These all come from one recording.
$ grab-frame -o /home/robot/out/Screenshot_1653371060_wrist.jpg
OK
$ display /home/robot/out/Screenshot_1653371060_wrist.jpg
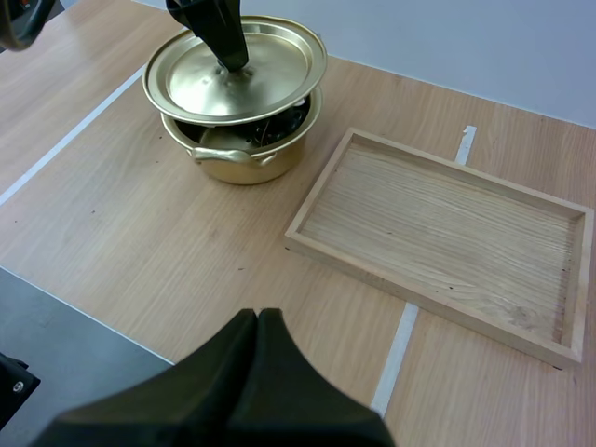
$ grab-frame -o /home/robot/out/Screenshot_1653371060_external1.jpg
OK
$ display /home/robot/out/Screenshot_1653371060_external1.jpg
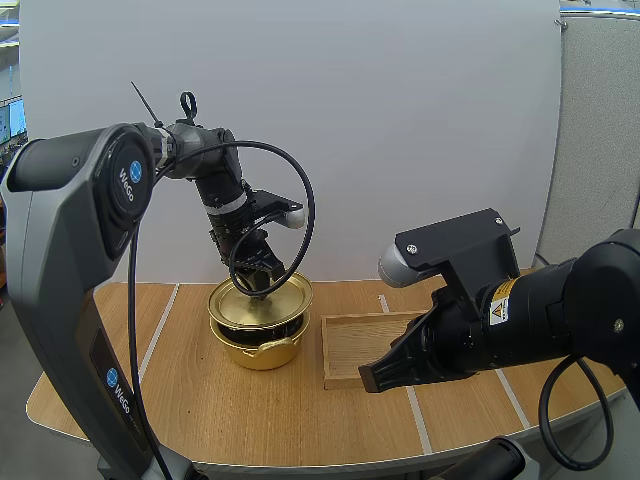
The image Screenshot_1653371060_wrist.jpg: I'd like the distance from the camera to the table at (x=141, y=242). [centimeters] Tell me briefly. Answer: The table at (x=141, y=242) has a depth from the camera of 37 centimetres.
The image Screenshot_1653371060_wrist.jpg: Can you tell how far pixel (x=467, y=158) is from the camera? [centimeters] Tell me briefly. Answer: From the lens, pixel (x=467, y=158) is about 42 centimetres away.
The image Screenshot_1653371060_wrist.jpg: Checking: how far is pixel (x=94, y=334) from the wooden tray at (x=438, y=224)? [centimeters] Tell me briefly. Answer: Pixel (x=94, y=334) and the wooden tray at (x=438, y=224) sit about 34 centimetres from each other.
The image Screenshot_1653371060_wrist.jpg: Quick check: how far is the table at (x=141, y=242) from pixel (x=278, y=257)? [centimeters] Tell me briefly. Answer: A straight line from the table at (x=141, y=242) to pixel (x=278, y=257) would be 14 centimetres long.
